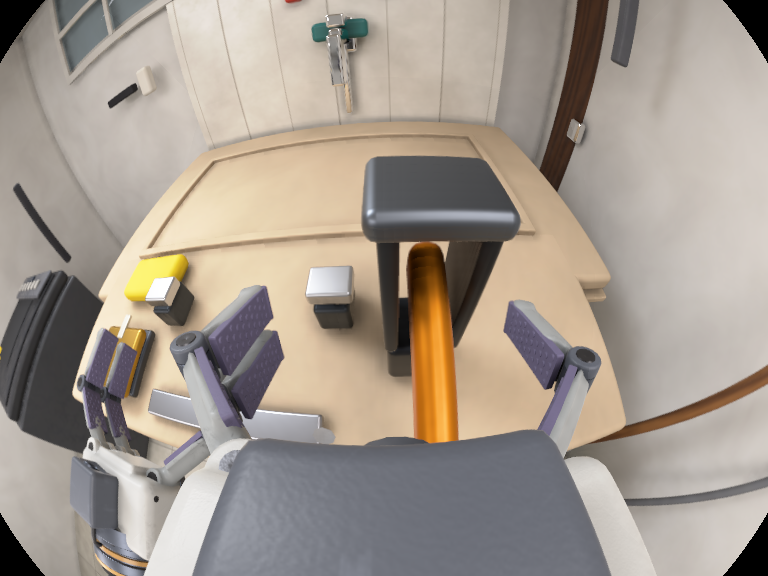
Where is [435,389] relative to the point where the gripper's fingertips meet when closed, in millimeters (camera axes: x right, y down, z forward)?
(35, 59, 55)

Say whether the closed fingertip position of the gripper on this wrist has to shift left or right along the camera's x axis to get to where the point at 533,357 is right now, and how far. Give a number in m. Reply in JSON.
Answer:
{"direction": "right", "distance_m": 0.061}

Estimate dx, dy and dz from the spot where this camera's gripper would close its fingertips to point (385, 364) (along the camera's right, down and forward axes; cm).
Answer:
(-0.1, 9.7, 25.7)

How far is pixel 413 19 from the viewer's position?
64.4 centimetres

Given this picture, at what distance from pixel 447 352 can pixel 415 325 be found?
0.034 metres

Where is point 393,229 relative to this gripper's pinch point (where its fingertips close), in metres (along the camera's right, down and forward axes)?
(0.002, -0.049, 0.015)

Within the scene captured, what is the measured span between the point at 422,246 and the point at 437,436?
15.7 centimetres

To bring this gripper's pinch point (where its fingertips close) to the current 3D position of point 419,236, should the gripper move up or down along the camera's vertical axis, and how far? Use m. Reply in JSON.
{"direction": "up", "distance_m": 0.046}

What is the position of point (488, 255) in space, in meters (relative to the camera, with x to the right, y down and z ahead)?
(0.069, -0.022, 0.168)

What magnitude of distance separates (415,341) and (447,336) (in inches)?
1.01

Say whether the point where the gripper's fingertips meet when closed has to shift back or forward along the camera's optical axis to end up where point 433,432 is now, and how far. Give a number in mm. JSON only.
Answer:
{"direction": "forward", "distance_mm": 44}

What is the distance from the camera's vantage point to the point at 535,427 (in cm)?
31.3

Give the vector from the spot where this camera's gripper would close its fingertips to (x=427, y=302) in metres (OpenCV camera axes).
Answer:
(0.031, -0.005, 0.080)

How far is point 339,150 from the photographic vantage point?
0.821m

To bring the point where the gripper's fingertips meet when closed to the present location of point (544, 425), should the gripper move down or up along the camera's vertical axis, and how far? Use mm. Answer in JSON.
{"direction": "down", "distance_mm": 21}

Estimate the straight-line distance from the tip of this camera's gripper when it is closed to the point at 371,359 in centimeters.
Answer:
27.9

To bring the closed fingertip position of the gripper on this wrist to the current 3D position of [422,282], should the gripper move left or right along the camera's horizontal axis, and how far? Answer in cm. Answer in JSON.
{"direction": "right", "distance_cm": 2.8}

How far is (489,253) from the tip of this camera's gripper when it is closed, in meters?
0.084

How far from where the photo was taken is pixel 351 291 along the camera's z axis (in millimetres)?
369

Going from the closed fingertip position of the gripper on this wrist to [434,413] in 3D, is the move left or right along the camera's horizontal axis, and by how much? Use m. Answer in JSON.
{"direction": "right", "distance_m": 0.034}
